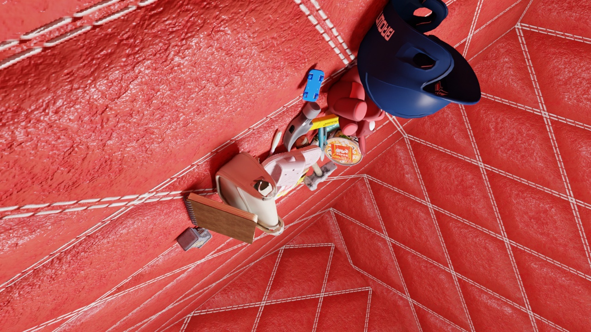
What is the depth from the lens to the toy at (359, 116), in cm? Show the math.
Edges: (328, 91), (365, 153)
Real size across the view: about 17.7 cm
Size in the image = sqrt((365 - 328)^2 + (153 - 91)^2) = 72 px
Focal length: about 420 px
Distance from the camera = focal length * real size / size in the image = 420 * 17.7 / 72 = 103.2 cm
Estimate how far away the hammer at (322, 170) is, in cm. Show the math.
Edges: (314, 139), (299, 183)
Real size across the view: about 14.6 cm
Size in the image = sqrt((314 - 299)^2 + (183 - 139)^2) = 46 px
Distance from the camera = focal length * real size / size in the image = 420 * 14.6 / 46 = 133.3 cm
